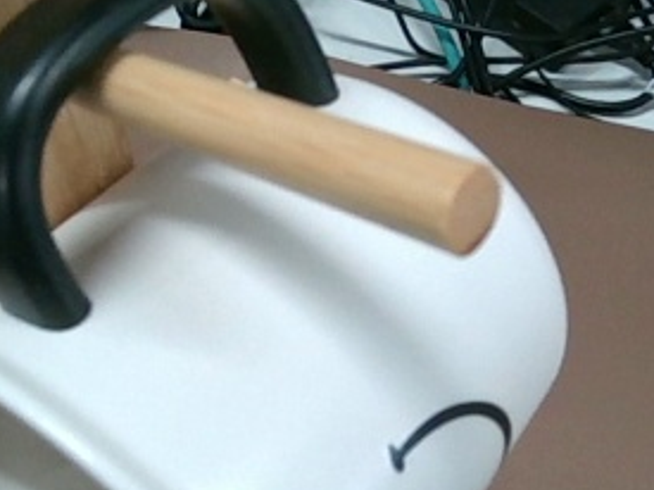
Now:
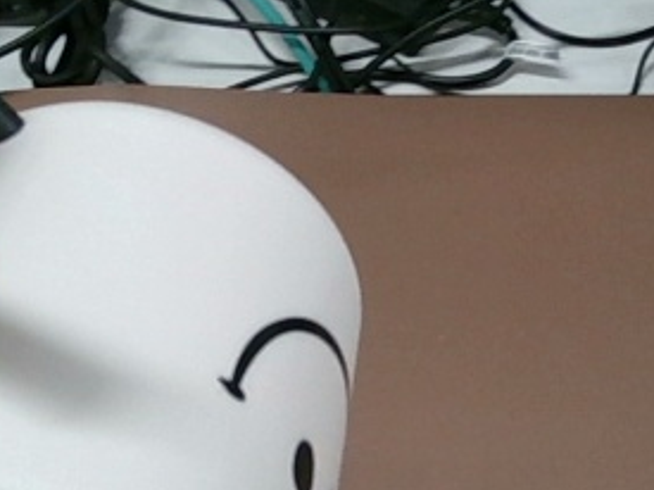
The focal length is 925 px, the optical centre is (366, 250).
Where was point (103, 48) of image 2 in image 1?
hidden
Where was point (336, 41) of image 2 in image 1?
[486, 42]
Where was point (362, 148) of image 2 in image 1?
[494, 152]
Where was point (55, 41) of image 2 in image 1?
out of view
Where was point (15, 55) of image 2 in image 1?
out of view
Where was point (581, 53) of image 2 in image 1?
out of view
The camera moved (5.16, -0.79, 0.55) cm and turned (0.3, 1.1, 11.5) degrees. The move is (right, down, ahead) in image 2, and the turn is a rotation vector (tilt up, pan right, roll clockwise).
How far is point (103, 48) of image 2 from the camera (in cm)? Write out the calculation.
Match in image 1: hidden, so can't triangulate
Estimated depth ≈ 55.1 cm
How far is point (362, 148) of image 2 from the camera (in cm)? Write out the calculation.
Match in image 1: (494, 152)
Lens distortion: small
Without the rotation = (494, 152) rotated by (-0.3, -1.1, -11.5) degrees = (454, 135)
Shift in x = 454 - 362 = 92 px
Pixels from centre = 454 - 366 = 88 px
Depth = (focal length · move right - pixels from centre · move ahead) / shift = (925 · 5.16 - 88 · 0.55) / 92 = (4773 - 48.4) / 92 = 4724.6 / 92 = 51.4 cm
